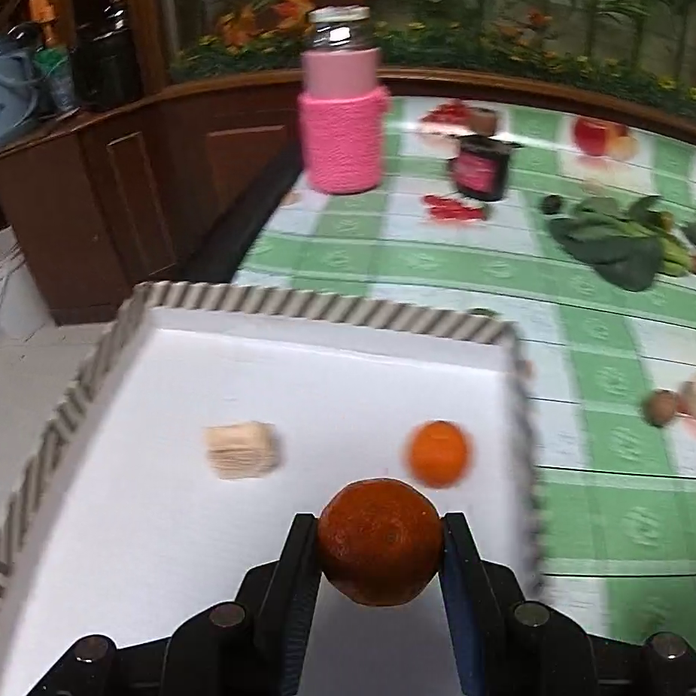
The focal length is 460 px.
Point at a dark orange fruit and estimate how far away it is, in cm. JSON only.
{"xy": [377, 530], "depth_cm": 10.6}
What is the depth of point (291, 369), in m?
0.26
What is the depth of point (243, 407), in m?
0.24
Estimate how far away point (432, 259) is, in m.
0.35
